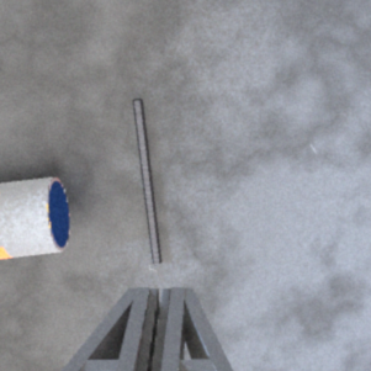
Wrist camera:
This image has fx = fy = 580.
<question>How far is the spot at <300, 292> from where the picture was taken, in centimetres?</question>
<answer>Approx. 23.1 cm</answer>
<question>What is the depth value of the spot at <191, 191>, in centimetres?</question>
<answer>Approx. 21.4 cm</answer>
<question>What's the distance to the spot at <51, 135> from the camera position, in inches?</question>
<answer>Approx. 8.1 in</answer>
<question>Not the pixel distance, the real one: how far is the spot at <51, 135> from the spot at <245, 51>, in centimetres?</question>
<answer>Approx. 7.5 cm</answer>
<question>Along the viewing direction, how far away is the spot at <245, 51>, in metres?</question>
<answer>Approx. 0.192 m</answer>
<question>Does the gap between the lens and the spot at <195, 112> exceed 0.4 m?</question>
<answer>No</answer>
